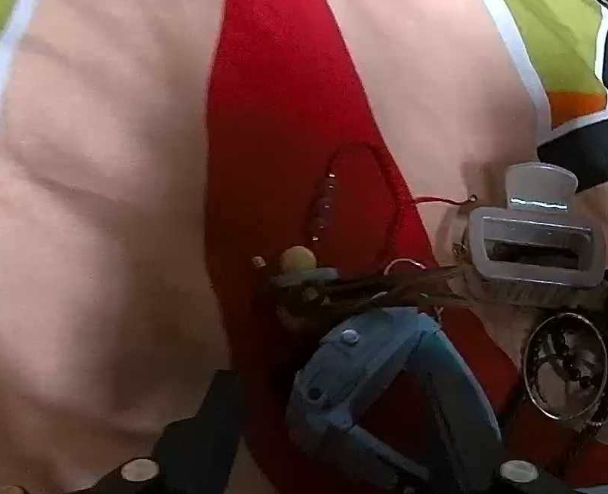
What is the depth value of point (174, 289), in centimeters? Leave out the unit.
14.1
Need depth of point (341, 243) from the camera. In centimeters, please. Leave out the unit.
17.8
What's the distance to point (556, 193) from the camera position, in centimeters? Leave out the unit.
18.0
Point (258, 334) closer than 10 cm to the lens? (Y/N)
N
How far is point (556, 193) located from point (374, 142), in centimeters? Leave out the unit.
8.3
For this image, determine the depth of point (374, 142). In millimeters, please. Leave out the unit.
193
